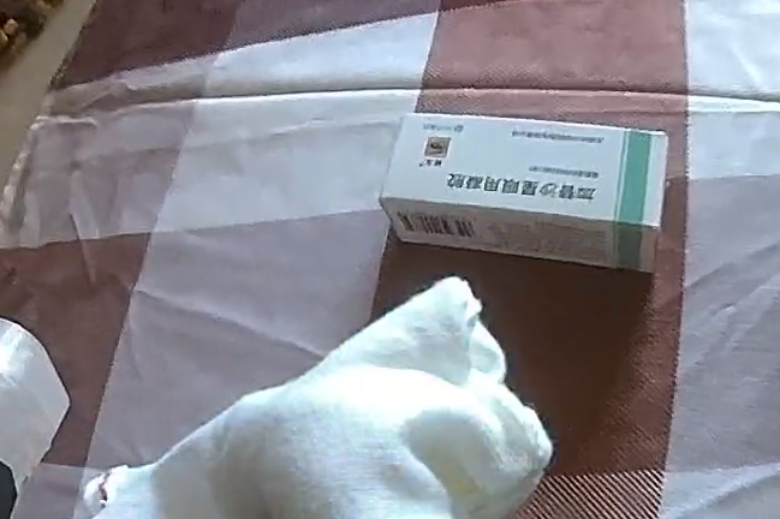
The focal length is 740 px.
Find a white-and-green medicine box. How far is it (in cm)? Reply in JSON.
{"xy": [531, 207], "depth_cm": 22.3}
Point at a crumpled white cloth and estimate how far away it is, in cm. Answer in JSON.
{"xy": [373, 506], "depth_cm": 9.6}
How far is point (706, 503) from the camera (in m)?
0.207
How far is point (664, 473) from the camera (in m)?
0.215
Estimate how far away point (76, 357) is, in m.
0.301
